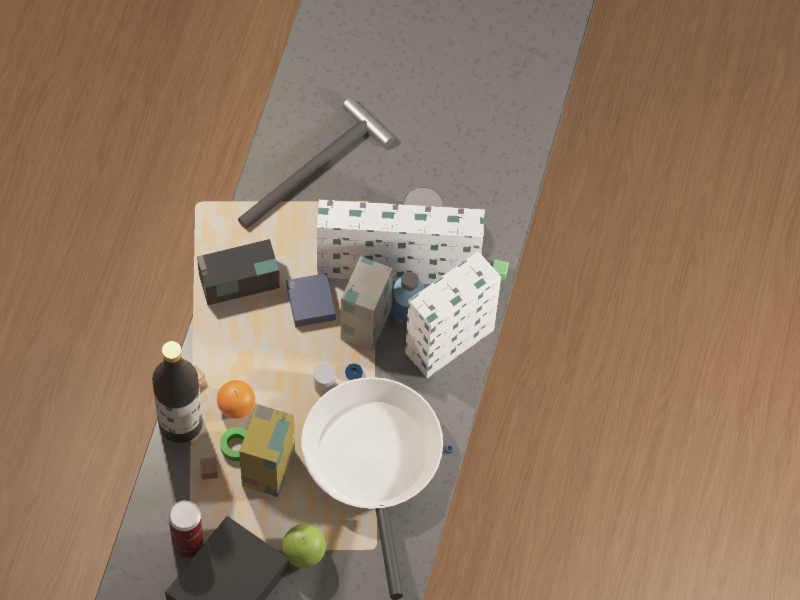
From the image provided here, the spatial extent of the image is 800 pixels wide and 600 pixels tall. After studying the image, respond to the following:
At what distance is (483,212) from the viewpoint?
4.664 metres

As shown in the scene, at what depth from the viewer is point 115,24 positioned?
575.3 centimetres

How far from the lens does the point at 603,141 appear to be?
5661 millimetres

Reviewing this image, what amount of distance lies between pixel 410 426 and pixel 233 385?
312 mm

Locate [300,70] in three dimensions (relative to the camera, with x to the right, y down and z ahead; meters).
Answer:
(-0.182, -0.419, 5.001)

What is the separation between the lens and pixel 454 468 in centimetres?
467.2

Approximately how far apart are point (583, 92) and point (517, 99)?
74.7cm

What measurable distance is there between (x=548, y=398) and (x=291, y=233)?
0.799 metres

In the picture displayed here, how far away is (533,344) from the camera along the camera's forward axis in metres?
5.459

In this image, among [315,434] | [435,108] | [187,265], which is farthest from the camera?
[187,265]

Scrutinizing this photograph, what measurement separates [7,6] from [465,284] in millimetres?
1619

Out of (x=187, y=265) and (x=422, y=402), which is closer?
(x=422, y=402)

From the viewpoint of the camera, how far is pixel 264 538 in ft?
15.121

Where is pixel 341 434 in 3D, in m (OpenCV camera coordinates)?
(-0.100, 0.230, 4.689)

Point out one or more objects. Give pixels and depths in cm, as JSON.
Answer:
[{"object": "box", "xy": [267, 450], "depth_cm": 451.0}]

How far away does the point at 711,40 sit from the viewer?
5772 mm

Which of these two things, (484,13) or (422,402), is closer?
(422,402)

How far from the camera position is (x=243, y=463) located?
455.1cm
